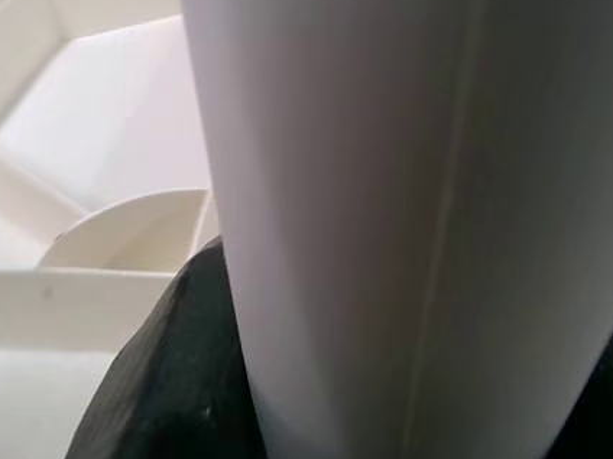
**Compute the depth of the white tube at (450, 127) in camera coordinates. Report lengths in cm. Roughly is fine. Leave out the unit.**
5

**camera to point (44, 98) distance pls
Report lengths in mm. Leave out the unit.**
248

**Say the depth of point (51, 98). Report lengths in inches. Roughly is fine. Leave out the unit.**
10

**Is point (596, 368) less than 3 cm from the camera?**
No

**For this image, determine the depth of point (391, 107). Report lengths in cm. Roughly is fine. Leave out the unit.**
5

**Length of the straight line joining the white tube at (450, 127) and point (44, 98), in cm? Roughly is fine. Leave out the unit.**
24

